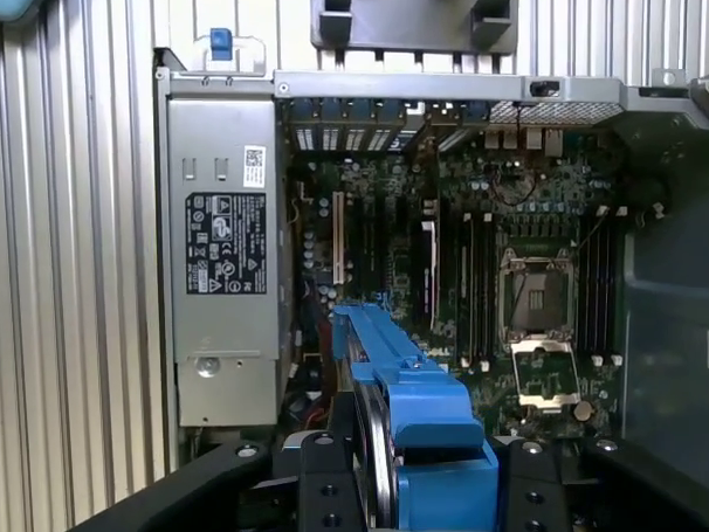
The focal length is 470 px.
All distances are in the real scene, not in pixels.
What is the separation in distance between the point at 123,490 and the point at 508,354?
417 millimetres

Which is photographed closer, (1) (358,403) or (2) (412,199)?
(1) (358,403)

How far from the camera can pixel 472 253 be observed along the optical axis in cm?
45.0

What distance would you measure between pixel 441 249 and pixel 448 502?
0.355 meters

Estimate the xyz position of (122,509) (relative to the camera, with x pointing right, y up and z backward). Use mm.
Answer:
(-45, -47, -87)

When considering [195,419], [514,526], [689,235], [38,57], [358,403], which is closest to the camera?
[514,526]

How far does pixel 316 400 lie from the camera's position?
40.2cm

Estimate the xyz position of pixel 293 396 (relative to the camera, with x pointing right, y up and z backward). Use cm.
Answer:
(-5.6, -12.0, -42.3)

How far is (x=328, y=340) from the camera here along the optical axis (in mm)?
369

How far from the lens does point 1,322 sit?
1.489 feet

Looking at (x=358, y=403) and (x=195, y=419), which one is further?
(x=195, y=419)

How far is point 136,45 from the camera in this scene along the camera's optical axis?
1.470ft

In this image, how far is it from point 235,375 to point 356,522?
229 millimetres

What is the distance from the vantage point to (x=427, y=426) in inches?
4.43

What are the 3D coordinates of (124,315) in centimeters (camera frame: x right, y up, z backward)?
(-23.3, -5.0, -46.4)

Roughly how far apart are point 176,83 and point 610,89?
27.6 centimetres

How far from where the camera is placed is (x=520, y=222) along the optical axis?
0.455m

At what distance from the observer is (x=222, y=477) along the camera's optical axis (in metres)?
0.099

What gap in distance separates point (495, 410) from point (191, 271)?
0.332 metres

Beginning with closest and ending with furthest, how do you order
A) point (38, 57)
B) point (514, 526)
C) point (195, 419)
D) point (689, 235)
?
point (514, 526), point (195, 419), point (689, 235), point (38, 57)

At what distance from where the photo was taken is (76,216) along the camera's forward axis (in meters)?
0.454

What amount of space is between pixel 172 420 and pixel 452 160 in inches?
12.95
